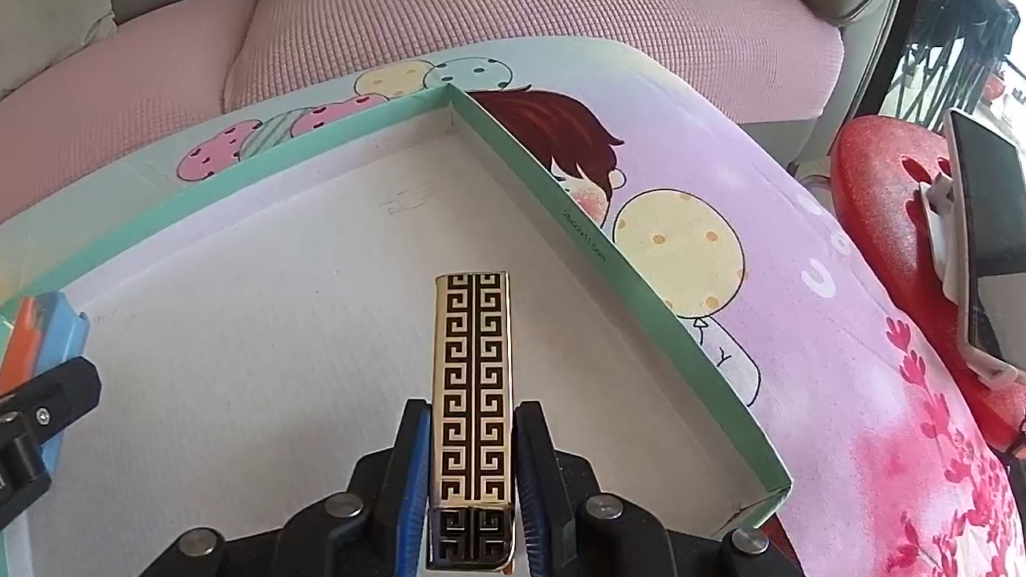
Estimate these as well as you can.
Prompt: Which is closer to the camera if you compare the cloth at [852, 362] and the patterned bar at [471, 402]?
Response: patterned bar

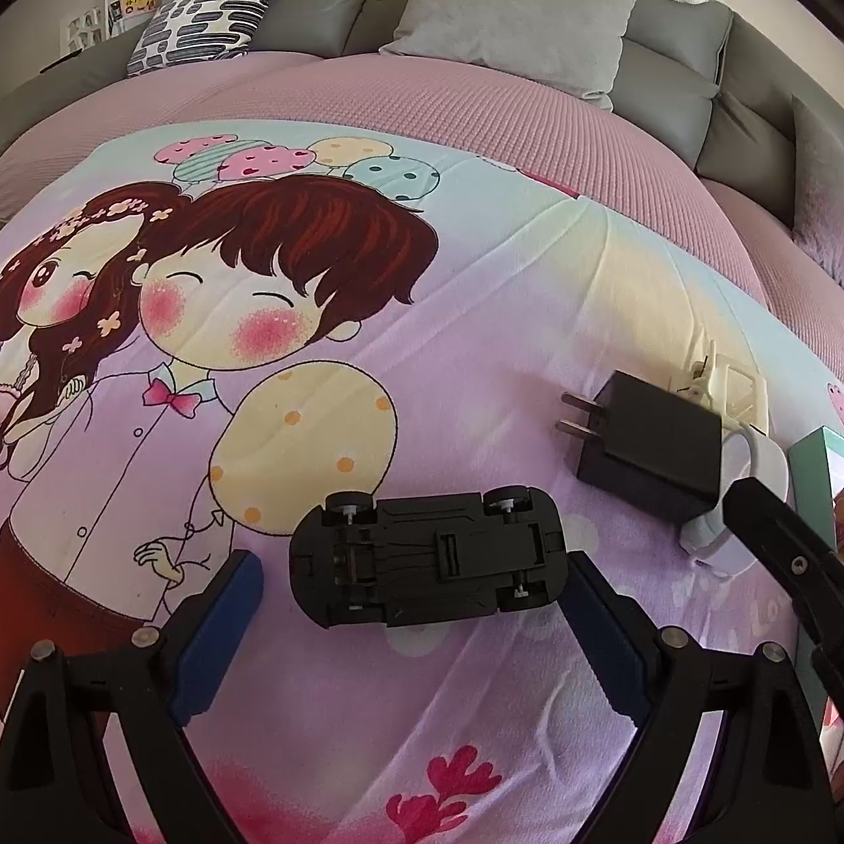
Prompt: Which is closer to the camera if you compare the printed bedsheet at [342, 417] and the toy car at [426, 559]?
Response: toy car

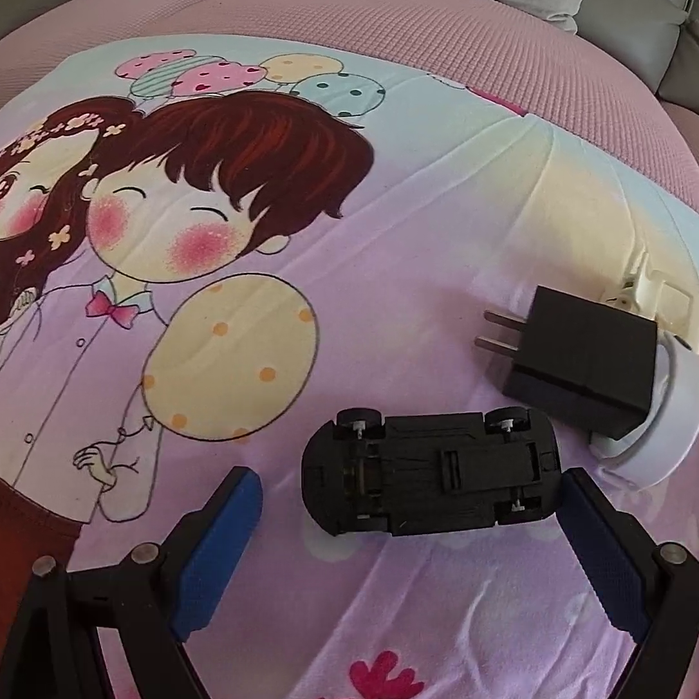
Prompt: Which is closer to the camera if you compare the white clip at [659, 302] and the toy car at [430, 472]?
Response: toy car

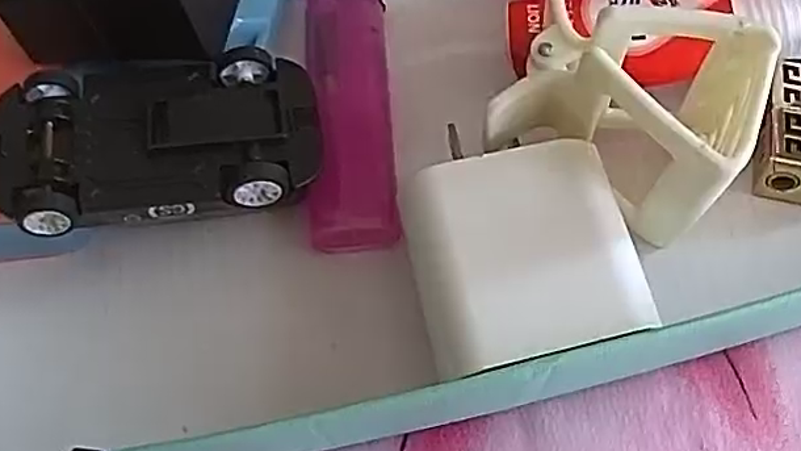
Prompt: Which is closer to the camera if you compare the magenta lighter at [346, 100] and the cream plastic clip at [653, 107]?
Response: cream plastic clip

